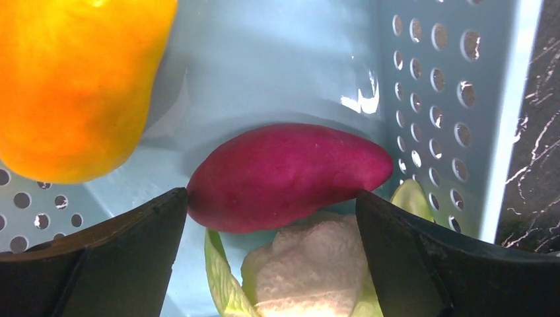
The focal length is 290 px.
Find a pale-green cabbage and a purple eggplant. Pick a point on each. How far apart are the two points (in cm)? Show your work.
Pale-green cabbage: pixel (310, 271), depth ≈ 13.8 cm
Purple eggplant: pixel (290, 175), depth ≈ 13.7 cm
Difference across the image ≈ 4.7 cm
Depth difference = 13.8 − 13.7 = 0.1 cm
Straight-line distance = √(difference across the image² + depth difference²) = √(4.7² + 0.1²) = 4.7 cm
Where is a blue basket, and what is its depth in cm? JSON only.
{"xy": [449, 99], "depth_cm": 9.8}
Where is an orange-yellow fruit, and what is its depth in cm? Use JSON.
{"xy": [72, 86], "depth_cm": 10.3}
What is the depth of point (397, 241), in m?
0.100
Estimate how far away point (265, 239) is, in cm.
20.5
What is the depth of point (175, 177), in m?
0.182
